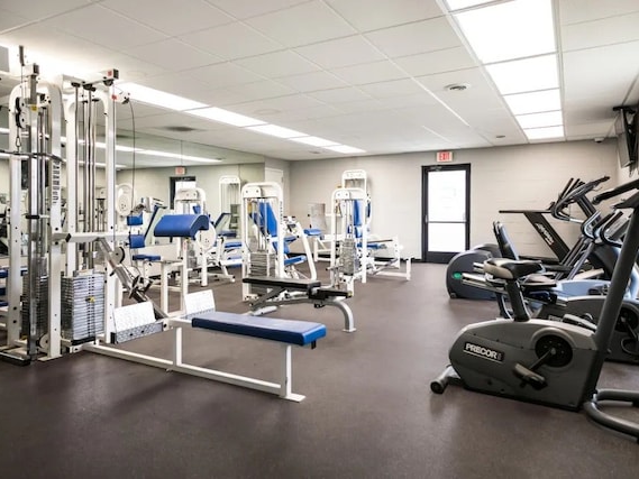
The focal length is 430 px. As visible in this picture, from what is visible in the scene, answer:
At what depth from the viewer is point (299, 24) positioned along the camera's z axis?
3.17 m

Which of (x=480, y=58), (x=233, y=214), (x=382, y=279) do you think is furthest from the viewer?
(x=233, y=214)

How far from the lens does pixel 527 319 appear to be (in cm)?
260

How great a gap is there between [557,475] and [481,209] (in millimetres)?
7822

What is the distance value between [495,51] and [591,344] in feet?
8.39

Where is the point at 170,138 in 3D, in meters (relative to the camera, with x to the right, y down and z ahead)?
(-2.72, -1.84, 7.87)

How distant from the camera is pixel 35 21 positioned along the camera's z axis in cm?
314

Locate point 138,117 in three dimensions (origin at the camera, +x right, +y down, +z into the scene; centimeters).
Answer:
(-258, -175, 616)

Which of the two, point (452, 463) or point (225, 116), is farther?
point (225, 116)

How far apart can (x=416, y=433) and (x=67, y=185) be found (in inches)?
121

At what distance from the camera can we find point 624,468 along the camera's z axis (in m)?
1.91

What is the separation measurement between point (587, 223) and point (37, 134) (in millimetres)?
4436

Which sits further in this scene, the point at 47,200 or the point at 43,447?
the point at 47,200

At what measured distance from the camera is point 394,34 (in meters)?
3.35

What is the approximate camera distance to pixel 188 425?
7.50ft

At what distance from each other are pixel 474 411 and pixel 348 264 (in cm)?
397

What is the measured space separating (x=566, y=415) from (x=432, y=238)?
24.8 ft

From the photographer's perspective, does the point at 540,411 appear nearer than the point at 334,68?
Yes

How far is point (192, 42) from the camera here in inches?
137

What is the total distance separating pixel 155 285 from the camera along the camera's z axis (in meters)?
6.61

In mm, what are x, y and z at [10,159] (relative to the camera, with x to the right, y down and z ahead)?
(-2455, -634, 3423)

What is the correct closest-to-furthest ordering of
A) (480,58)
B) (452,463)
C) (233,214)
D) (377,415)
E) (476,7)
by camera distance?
(452,463) < (377,415) < (476,7) < (480,58) < (233,214)

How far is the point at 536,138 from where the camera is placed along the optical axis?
8.02 meters
